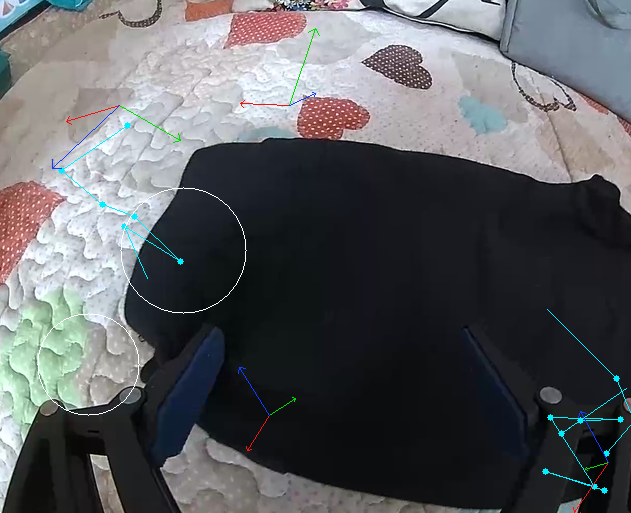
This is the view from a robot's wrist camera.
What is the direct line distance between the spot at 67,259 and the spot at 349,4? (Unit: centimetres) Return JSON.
{"result_cm": 40.2}
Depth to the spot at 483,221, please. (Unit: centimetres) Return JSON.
{"result_cm": 16.1}
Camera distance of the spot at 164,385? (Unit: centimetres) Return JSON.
{"result_cm": 7.7}
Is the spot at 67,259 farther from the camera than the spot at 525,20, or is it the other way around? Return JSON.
{"result": "spot at 525,20"}
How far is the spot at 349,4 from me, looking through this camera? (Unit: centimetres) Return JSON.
{"result_cm": 31.3}
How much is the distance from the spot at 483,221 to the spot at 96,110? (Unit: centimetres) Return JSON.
{"result_cm": 31.0}
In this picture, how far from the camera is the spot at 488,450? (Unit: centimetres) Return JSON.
{"result_cm": 10.8}
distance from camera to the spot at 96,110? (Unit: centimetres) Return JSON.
{"result_cm": 21.3}
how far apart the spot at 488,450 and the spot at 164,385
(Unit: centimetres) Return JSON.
{"result_cm": 13.0}
